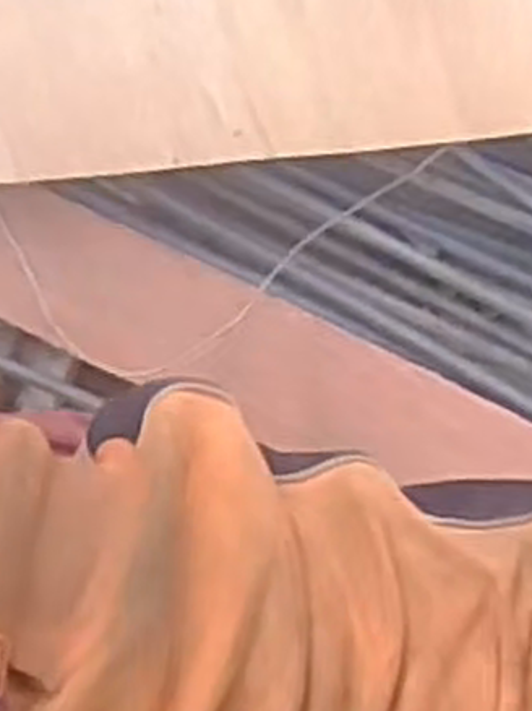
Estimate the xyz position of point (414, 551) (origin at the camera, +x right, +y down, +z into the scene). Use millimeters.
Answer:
(36, 48, 324)

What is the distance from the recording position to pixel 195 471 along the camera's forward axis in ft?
1.050

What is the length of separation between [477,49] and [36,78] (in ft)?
0.624

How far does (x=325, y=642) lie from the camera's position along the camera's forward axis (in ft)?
1.016

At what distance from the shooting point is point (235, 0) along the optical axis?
55.3 cm

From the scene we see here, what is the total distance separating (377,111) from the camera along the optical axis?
1.855ft

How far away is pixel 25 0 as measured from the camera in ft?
1.822

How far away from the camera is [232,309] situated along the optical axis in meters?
0.626

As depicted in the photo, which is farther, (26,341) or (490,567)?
(26,341)

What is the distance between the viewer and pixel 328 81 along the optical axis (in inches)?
22.16

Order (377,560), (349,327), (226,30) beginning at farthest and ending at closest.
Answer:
(349,327), (226,30), (377,560)

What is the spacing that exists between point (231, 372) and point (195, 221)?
0.096m

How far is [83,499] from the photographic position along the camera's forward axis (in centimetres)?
29.8

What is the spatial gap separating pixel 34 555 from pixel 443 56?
1.120ft

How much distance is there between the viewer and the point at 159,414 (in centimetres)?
32.4

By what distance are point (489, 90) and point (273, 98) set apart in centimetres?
9.1

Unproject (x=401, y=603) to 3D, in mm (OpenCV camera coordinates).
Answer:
(31, 58, 312)

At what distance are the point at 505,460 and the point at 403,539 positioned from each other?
30.4 centimetres

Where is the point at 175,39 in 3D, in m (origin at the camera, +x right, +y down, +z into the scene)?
(-0.039, -0.137, 0.561)

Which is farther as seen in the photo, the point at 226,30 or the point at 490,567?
the point at 226,30

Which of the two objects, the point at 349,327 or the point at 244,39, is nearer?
the point at 244,39

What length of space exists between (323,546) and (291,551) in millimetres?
11

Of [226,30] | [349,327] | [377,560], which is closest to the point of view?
[377,560]
